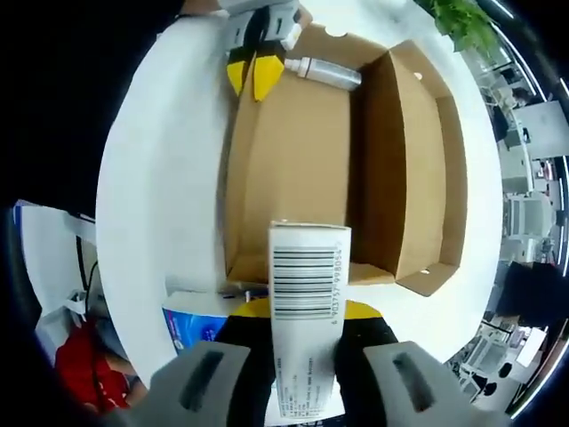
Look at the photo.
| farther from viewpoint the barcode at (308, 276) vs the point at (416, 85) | point at (416, 85) |
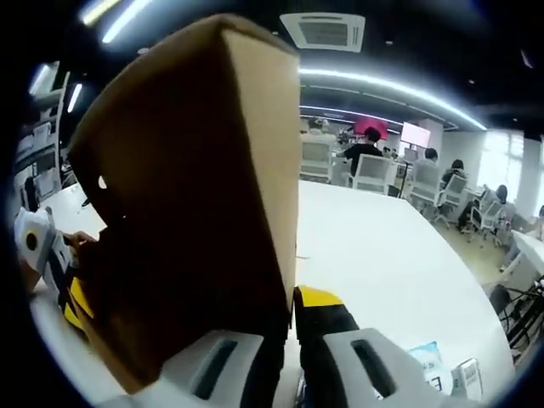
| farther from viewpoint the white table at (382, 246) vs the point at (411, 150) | point at (411, 150) |
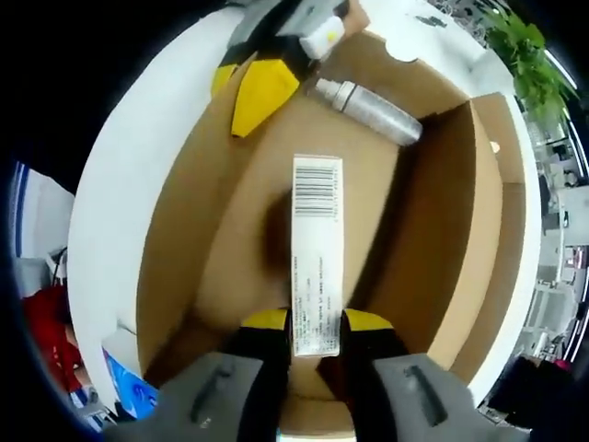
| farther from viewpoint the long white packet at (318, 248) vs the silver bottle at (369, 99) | silver bottle |
